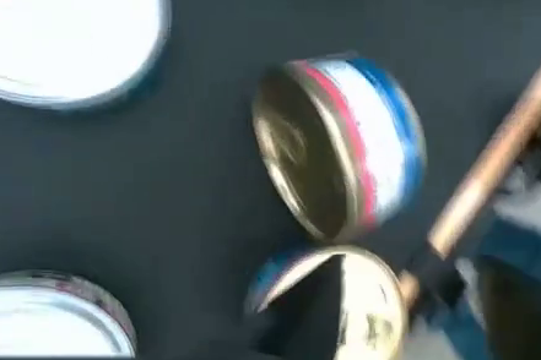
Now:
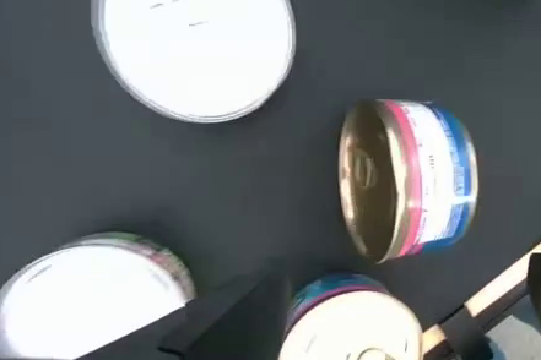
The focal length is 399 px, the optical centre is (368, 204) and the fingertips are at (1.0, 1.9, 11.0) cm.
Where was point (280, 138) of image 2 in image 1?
[180, 118]
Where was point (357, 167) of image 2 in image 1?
[284, 143]
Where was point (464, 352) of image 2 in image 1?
[440, 287]
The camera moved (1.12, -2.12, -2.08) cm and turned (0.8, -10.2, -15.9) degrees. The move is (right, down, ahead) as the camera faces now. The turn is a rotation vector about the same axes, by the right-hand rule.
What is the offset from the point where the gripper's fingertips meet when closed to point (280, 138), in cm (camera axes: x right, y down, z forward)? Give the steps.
Same point in image 1: (180, 118)
Lens distortion: small
Corrected for the turn = (180, 118) rotated by (-0.8, 10.2, 15.9) degrees = (288, 93)
Shift in y = 93 - 138 = -45 px
Pixels from centre = 93 - 204 = -111 px
Depth = (focal length × move down - pixels from centre × move ahead) / shift = (399 × (-2.12) - (-111) × (-2.08)) / (-45) = (-845.88 - 230.88) / (-45) = -1076.76 / (-45) = 23.9 cm
Right of the camera = (x - centre x) × depth / focal length = (280 - 368) × 23.9 / 399 = -5.3 cm
Down from the camera = (y - centre y) × depth / focal length = (138 - 204) × 23.9 / 399 = -4.0 cm
Offset = (right, down, depth) - fingertips = (-5.3, -4.0, 23.9) - (1.0, 1.9, 11.0) = (-6.3, -5.9, 12.9) cm
If I closed now, would that point be between the fingertips? no
